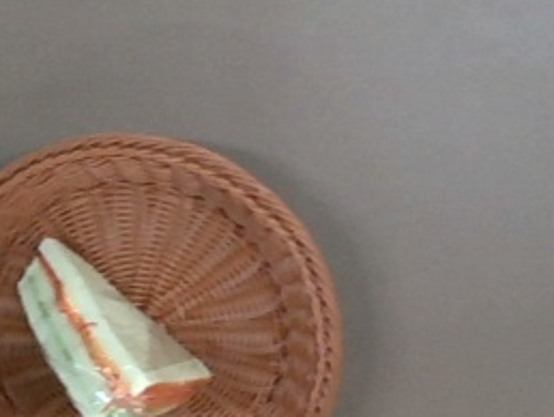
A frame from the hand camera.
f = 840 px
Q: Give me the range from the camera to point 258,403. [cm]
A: I'd say 61.4 cm.
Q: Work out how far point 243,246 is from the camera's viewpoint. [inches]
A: Estimated at 23.6 in.
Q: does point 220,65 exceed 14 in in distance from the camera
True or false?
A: True.
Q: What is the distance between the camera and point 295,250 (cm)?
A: 56.5 cm from the camera.
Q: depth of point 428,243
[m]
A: The depth is 0.614 m.
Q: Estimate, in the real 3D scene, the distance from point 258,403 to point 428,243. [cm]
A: The distance is about 17.2 cm.
